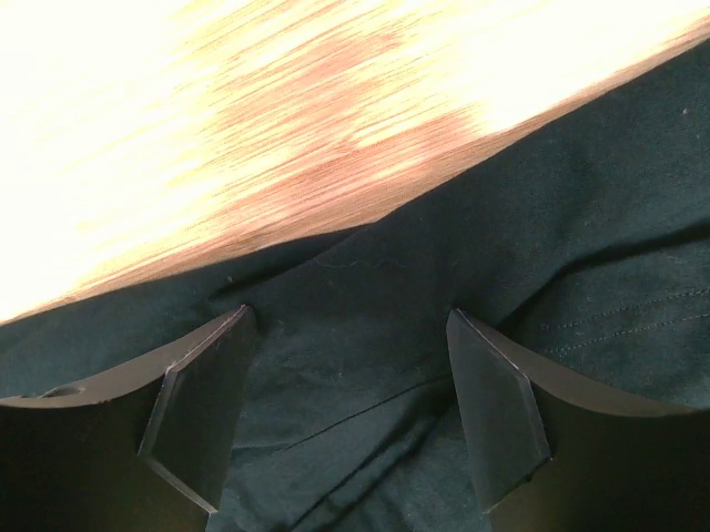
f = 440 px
Left or right: which way must the jaws travel to line up with the black cloth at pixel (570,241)? Answer: right
From the fingertips, how far forward (along the gripper axis) is the black cloth in cm? Digits only. Answer: 1.0
